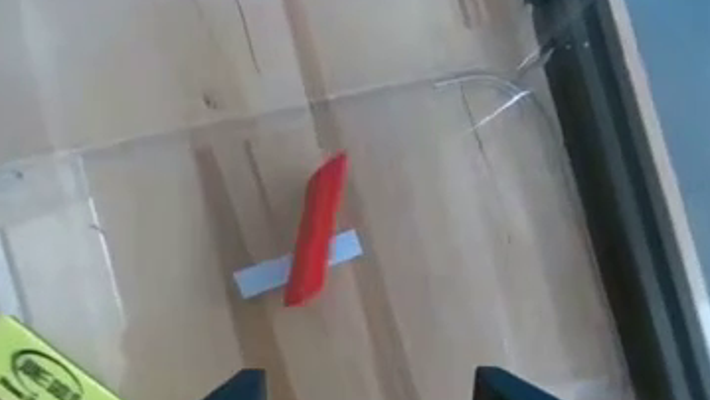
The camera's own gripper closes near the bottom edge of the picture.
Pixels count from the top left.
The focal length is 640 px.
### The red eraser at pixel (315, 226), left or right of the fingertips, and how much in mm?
11 left

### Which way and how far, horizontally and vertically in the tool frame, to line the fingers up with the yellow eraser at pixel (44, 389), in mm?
92 left / 41 down

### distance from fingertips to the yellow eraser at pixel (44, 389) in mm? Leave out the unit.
123

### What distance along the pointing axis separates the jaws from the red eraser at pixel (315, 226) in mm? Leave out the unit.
116

